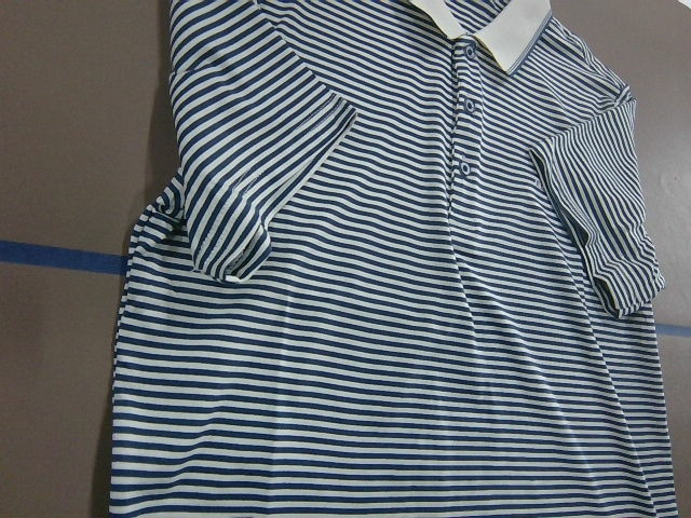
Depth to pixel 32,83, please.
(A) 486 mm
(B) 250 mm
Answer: (B)
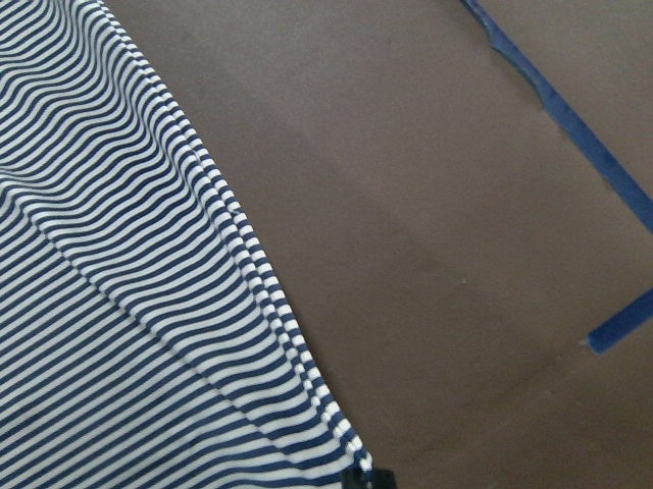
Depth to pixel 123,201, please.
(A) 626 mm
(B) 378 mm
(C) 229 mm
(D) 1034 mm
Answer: (C)
